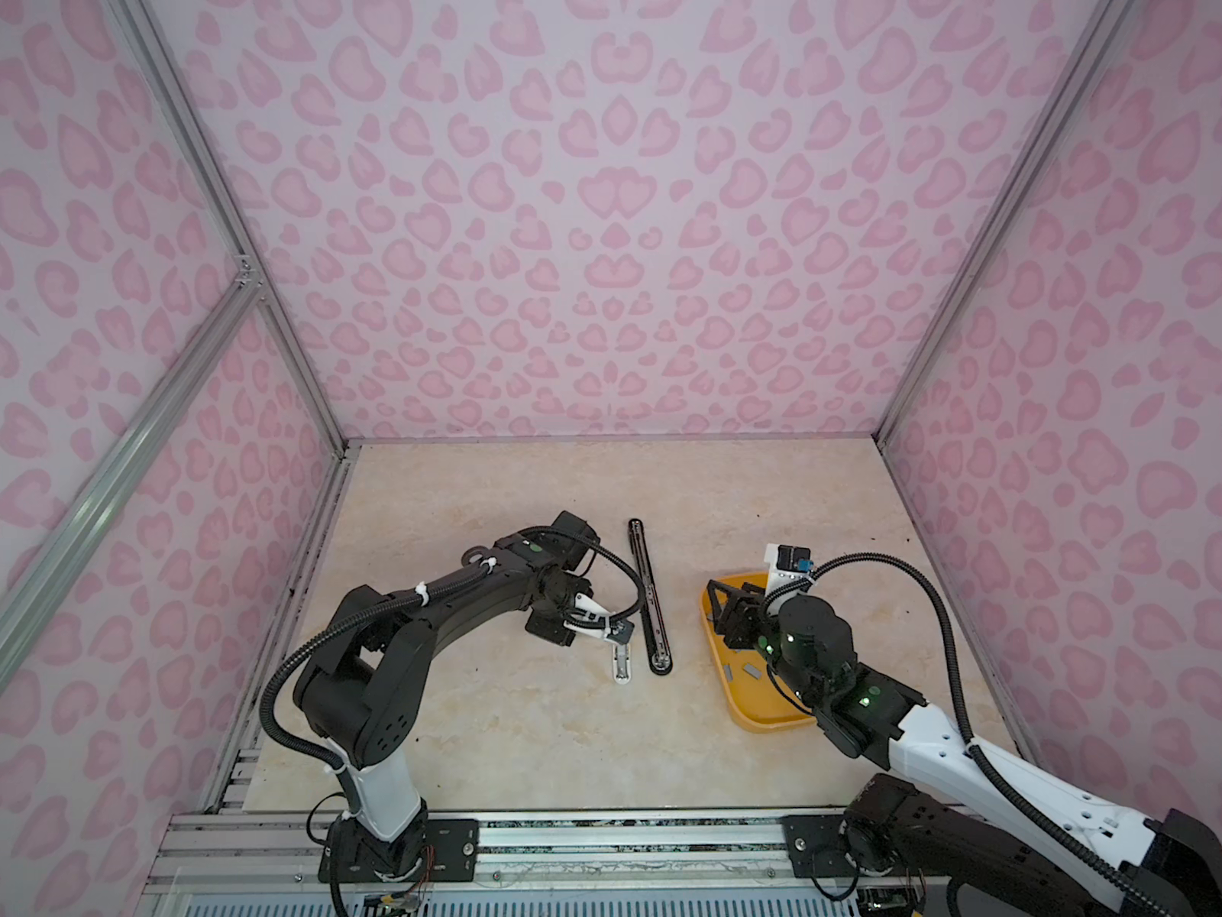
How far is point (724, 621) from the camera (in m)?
0.728
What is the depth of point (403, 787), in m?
0.615
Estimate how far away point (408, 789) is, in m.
0.626
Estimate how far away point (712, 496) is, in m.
1.136
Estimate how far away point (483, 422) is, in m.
1.242
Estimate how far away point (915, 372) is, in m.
1.119
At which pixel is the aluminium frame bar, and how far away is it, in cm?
(240, 288), 91.1 cm
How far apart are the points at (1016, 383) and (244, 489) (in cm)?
126.4
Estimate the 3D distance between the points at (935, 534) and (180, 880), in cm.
132.9
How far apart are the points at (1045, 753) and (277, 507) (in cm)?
133.3
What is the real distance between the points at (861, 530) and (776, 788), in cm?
51.3
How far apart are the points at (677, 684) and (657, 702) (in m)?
0.045
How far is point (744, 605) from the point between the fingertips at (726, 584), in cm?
11.0
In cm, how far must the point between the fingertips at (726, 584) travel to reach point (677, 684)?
20.1
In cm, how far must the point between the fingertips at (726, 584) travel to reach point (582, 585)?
20.6
